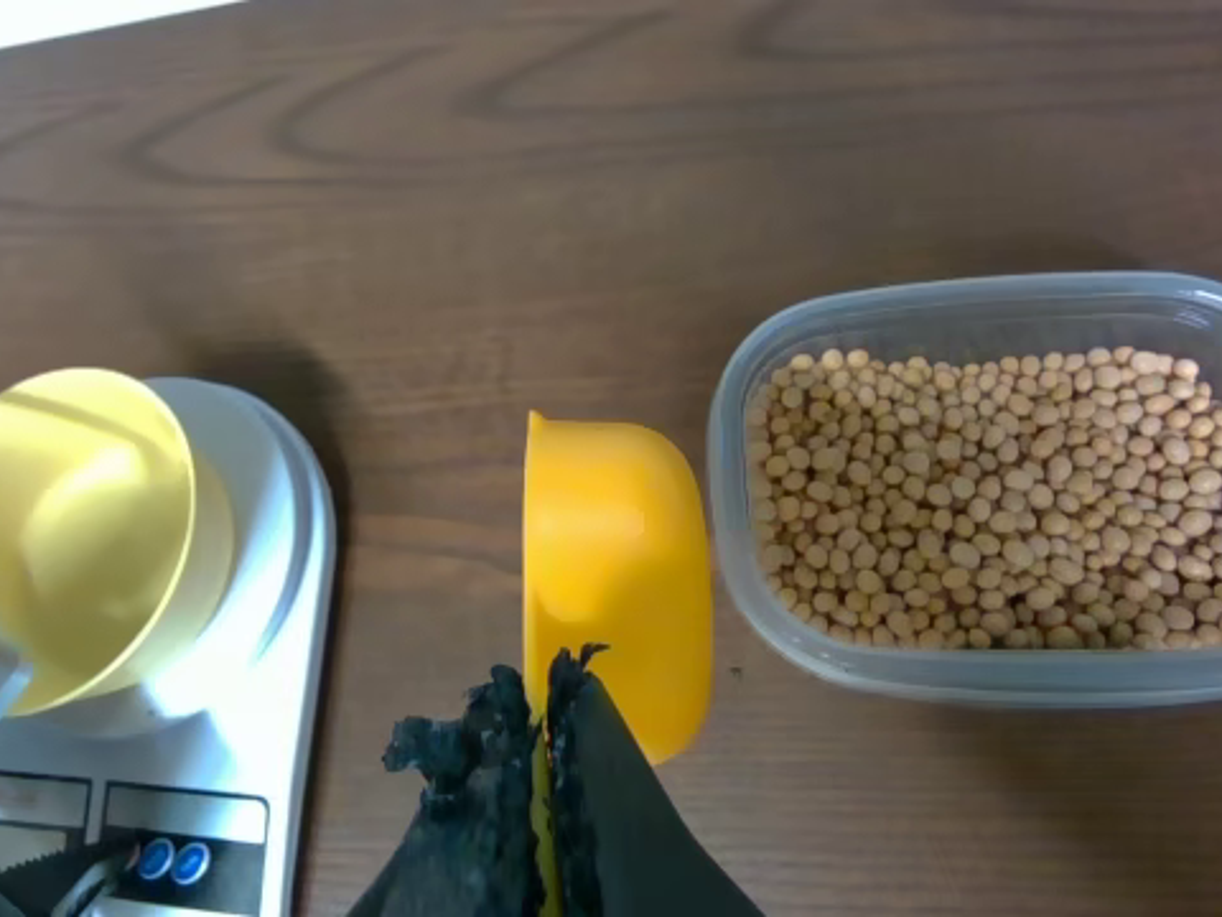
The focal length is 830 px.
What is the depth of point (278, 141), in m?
0.43
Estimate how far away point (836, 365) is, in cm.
26.1
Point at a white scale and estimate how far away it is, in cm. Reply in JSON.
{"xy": [161, 762], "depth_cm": 29.9}
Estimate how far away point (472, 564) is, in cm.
32.4
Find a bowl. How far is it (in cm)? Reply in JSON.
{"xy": [983, 319], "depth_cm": 25.1}
